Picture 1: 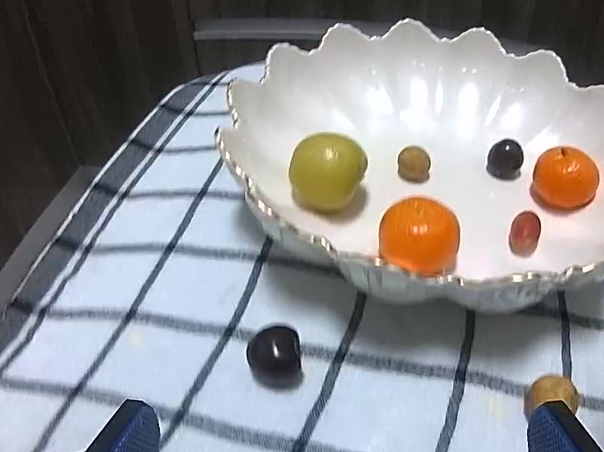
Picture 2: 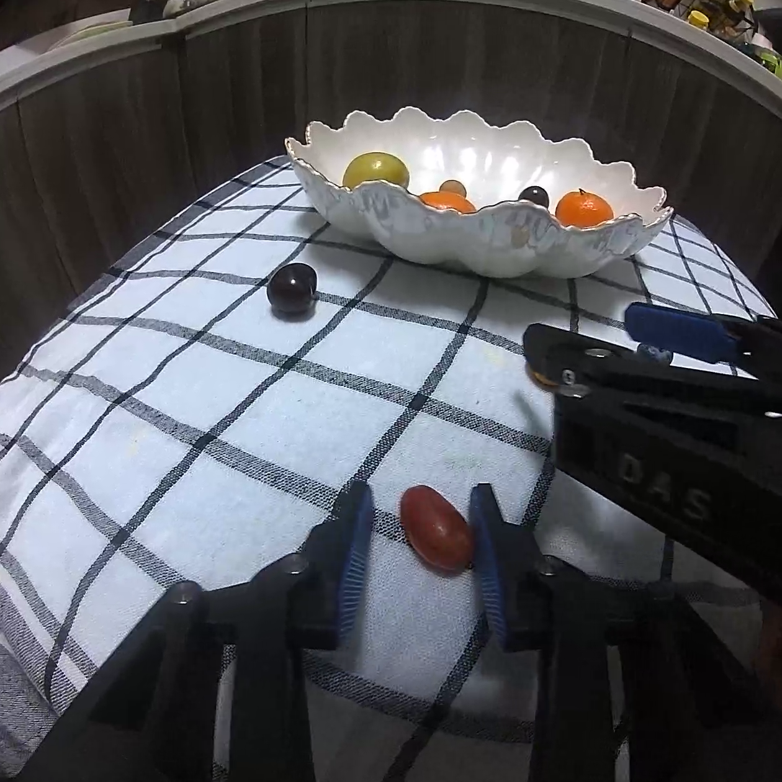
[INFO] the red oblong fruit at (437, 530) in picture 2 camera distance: 4 in.
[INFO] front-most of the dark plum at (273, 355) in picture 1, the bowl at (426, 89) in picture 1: The dark plum.
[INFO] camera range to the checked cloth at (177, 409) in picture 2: 6 in.
